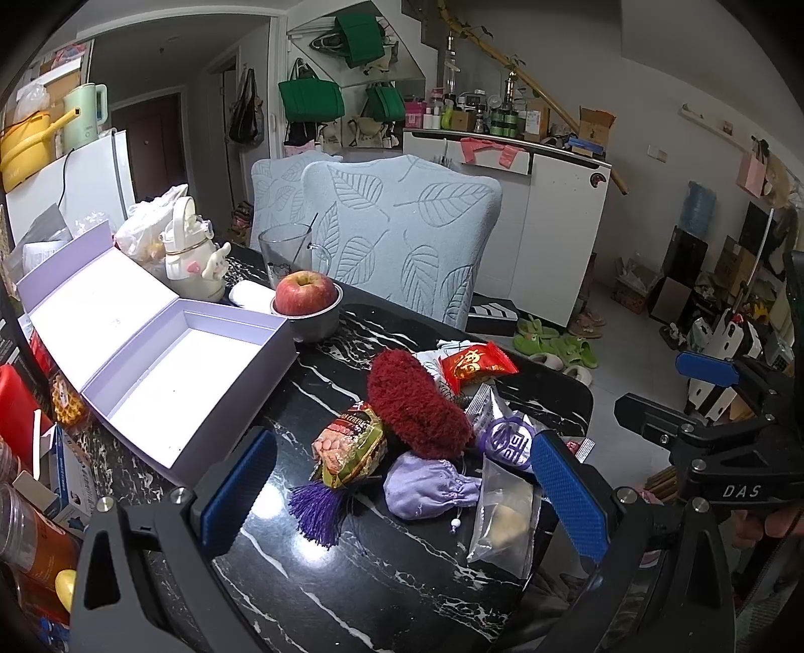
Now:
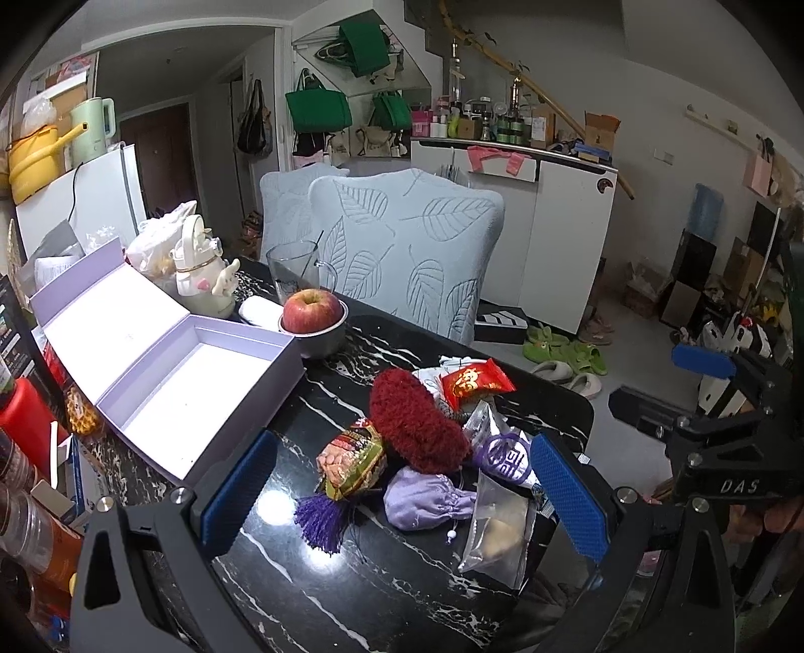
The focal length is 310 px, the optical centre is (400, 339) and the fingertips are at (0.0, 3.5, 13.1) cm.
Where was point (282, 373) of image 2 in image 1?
[274, 357]
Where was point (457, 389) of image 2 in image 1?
[458, 371]
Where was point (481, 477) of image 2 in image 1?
[486, 463]
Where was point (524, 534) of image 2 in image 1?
[530, 521]
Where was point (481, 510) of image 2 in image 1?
[487, 496]
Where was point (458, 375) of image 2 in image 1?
[459, 357]
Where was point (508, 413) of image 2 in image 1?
[508, 398]
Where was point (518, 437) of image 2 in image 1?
[521, 421]
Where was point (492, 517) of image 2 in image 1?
[500, 503]
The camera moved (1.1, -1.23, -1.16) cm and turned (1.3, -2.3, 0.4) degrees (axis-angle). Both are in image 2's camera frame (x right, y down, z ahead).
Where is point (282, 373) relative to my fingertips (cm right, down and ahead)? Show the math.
Match in image 1: (274, 357)
Lens distortion: small
Without the rotation = (274, 357) rotated by (-1.3, 2.3, -0.4) degrees = (288, 365)
Disparity in y = 365 - 373 = -8 px, too small to triangulate
Depth: about 34.2 cm
Right of the camera: about -13.8 cm
Down from the camera: about 4.0 cm
Offset = (right, down, depth) - fingertips = (-13.8, 4.0, 34.2) - (0.0, 3.5, 13.1) = (-13.8, 0.5, 21.1) cm
Between the fingers? no
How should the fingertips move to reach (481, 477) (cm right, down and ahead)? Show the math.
Match in image 1: (486, 463)
Lens distortion: small
Without the rotation = (486, 463) rotated by (-1.3, 2.3, -0.4) degrees = (501, 472)
Disparity in x = 501 - 481 = 20 px
Pixels from centre = 501 - 400 = 101 px
Depth = (focal length * move right - pixels from centre * move ahead) / disparity = (310 * 1.1 - 101 * (-1.16)) / 20 = (341 - (-117.16)) / 20 = 458.16 / 20 = 22.9 cm
Right of the camera: about 6.6 cm
Down from the camera: about 11.3 cm
Offset = (right, down, depth) - fingertips = (6.6, 11.3, 22.9) - (0.0, 3.5, 13.1) = (6.6, 7.8, 9.8) cm
Between the fingers? no
